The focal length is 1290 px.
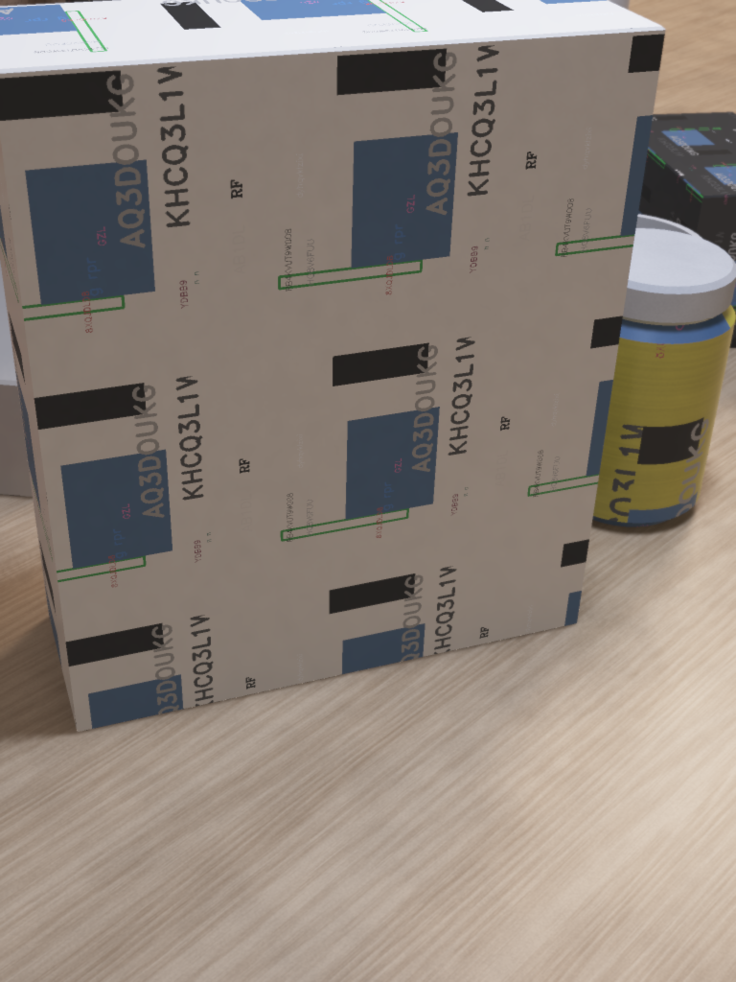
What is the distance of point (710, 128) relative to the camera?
26.60 inches

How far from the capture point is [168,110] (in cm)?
31.0

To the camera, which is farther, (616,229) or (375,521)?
(375,521)

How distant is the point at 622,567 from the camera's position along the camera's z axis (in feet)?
1.59

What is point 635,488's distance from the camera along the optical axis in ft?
1.61

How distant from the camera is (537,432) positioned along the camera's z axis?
1.321ft

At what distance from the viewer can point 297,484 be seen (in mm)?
382

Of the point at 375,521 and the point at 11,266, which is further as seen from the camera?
the point at 375,521

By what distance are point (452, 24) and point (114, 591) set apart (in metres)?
0.18

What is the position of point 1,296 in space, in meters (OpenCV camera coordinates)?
(-0.154, -0.082, 0.545)

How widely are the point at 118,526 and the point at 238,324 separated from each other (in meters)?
0.07

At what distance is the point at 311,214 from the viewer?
33.7 cm

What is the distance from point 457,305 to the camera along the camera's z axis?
36.8 cm

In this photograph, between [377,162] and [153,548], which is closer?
[377,162]

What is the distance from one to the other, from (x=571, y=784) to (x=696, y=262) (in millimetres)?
197

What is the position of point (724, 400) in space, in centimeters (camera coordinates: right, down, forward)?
(16.4, -4.2, 59.6)

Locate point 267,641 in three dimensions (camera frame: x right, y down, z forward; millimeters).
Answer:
(-32, 48, 410)

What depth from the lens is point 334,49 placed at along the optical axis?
31.6cm

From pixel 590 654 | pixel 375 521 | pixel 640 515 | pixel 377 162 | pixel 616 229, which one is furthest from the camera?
pixel 640 515

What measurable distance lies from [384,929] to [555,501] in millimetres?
148

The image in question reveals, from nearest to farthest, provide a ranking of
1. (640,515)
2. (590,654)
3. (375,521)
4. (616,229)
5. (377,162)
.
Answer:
1. (377,162)
2. (616,229)
3. (375,521)
4. (590,654)
5. (640,515)

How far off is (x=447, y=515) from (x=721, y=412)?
0.23m

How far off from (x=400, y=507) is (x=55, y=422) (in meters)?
0.11
